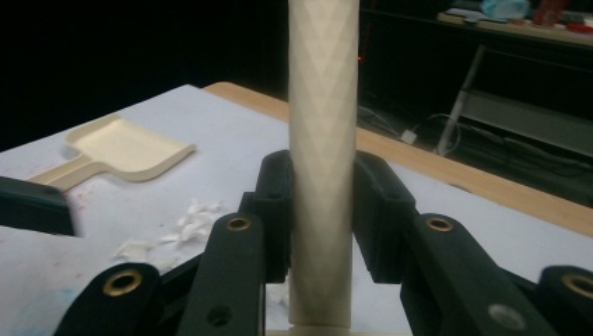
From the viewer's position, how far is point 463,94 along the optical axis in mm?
1464

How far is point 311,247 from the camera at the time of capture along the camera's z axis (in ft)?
0.30

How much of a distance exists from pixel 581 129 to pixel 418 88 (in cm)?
70.5

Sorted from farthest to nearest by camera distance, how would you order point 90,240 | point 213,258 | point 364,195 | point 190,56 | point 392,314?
point 190,56
point 90,240
point 392,314
point 364,195
point 213,258

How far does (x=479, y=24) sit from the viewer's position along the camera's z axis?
963 mm

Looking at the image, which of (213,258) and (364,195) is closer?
(213,258)

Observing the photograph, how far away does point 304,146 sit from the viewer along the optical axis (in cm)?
9.1

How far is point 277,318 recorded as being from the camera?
257 millimetres

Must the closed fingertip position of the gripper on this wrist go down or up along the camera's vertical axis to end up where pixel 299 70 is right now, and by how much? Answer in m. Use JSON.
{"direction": "up", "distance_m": 0.035}

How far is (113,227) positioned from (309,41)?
32.9cm

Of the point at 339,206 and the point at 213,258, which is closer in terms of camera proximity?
the point at 213,258

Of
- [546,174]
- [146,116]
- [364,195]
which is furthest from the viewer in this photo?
[546,174]

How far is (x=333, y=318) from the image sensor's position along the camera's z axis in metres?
0.09

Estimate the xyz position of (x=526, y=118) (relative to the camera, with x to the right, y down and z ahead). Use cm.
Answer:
(105.5, -22.6, 138.0)

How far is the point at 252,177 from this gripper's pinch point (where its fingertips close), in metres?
0.30

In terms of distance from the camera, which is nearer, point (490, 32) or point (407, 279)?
point (407, 279)

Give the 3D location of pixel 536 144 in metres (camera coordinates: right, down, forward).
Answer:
(1.274, -0.121, 1.599)

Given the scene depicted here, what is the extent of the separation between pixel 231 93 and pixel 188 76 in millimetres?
667

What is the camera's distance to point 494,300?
0.167 feet

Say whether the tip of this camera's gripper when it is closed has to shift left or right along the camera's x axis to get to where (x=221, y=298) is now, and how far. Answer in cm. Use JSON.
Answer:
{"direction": "left", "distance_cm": 2.1}

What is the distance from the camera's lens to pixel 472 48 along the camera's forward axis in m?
1.38

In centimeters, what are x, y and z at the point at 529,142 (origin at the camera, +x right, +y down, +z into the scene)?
(124.9, -13.7, 161.5)

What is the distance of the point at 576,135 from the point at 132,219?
1695 millimetres

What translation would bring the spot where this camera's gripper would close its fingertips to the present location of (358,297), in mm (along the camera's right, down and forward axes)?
(48, 111, 163)

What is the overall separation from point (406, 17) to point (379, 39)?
1.602ft

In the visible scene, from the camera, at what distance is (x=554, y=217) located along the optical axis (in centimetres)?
38.9

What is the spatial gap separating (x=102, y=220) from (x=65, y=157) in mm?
152
